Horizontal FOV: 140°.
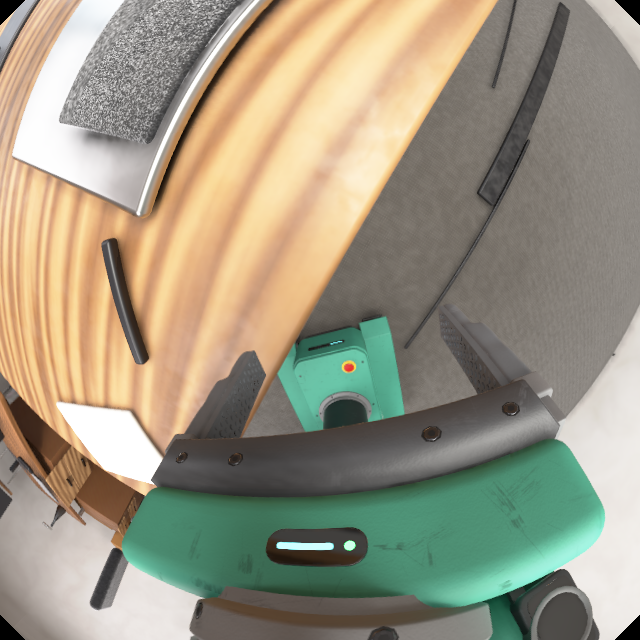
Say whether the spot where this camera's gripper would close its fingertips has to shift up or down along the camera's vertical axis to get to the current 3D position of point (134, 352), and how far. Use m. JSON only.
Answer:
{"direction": "down", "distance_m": 0.021}

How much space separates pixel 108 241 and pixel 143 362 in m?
0.13

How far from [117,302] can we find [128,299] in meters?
0.01

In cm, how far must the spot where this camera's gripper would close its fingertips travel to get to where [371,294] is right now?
87.4

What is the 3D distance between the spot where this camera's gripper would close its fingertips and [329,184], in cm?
12.0

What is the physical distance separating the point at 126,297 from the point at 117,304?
0.01m

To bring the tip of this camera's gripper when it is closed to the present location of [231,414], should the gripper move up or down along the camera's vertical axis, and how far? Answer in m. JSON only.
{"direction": "down", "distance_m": 0.031}

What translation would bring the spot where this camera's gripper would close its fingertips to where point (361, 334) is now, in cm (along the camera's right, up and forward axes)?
(13.5, -3.9, 79.3)

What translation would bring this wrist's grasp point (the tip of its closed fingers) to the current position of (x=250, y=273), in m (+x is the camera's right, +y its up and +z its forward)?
(-0.073, 0.053, 0.060)

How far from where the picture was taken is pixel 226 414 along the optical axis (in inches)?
4.37

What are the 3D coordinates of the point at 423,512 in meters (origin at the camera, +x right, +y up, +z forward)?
(0.018, -0.034, 0.035)

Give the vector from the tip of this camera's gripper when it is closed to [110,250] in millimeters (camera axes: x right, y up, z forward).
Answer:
(-217, 81, 38)

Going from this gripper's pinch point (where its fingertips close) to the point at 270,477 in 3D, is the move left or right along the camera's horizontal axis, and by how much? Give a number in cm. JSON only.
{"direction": "left", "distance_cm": 2.7}

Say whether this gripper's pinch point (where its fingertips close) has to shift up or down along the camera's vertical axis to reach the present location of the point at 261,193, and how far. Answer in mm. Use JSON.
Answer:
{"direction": "up", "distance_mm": 112}

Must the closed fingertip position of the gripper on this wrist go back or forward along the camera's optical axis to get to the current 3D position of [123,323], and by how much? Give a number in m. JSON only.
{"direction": "forward", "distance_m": 0.067}

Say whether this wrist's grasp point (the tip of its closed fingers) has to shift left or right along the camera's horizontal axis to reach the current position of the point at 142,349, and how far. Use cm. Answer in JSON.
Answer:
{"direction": "left", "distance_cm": 20.8}

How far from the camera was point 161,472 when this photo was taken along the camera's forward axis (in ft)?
0.20

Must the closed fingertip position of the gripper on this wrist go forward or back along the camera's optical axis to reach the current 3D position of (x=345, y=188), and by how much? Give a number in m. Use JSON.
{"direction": "forward", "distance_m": 0.029}

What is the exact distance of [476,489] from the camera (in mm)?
35

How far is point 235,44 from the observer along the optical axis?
0.12 m
